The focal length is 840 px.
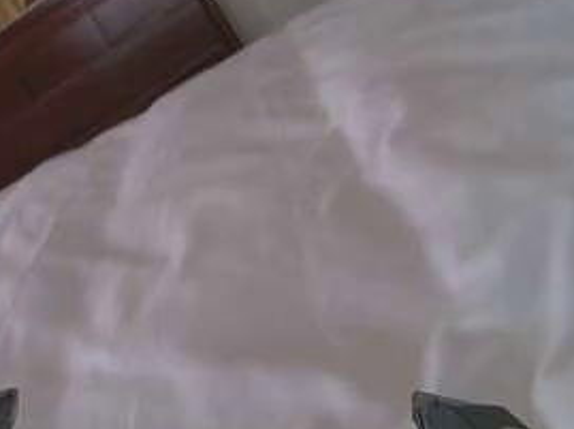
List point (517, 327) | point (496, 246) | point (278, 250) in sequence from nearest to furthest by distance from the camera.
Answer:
point (517, 327)
point (496, 246)
point (278, 250)

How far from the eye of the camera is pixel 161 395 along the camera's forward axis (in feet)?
1.731

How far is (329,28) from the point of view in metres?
1.243

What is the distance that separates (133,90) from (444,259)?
8.819ft

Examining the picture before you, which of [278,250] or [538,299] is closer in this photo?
[538,299]

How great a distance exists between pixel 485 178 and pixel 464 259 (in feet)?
0.247

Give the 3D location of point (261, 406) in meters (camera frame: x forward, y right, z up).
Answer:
(0.468, -0.015, -0.107)

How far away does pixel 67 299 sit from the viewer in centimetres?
79.0

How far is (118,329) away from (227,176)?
24.7 cm

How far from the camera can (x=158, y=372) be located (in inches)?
21.74

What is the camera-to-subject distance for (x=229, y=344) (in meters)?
0.535

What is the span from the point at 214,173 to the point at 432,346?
1.554 feet

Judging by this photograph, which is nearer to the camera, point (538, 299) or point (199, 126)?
point (538, 299)

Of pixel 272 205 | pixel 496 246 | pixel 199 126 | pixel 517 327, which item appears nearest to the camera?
pixel 517 327

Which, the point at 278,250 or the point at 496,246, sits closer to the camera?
the point at 496,246

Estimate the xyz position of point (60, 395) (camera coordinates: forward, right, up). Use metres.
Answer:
(0.609, -0.169, -0.136)

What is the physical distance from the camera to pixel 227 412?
47.9 centimetres

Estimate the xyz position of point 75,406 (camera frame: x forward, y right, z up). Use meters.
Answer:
(0.583, -0.150, -0.137)

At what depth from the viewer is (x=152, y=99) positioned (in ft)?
10.098

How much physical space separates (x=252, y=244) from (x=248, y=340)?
138 millimetres

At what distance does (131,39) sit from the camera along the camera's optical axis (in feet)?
9.879

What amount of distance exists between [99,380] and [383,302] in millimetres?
223

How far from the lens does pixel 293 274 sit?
22.81 inches
